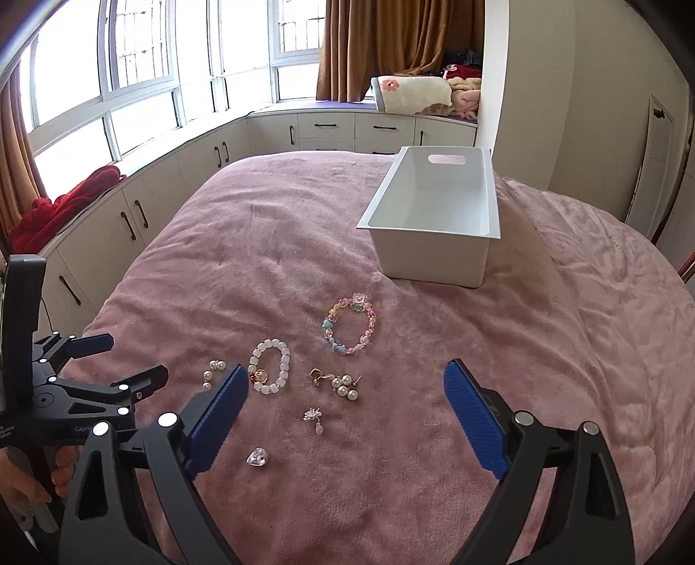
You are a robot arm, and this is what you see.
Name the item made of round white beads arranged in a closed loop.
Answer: a beaded bracelet
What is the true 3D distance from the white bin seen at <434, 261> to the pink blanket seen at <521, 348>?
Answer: Approx. 160 mm.
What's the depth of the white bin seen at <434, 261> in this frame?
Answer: Approx. 340 mm.
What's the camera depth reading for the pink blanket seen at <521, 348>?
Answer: Approx. 261 mm.
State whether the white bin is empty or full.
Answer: empty
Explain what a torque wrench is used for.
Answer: A torque wrench is used to tighten a bolt or nut to a specific torque.
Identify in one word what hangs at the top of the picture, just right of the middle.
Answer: curtain
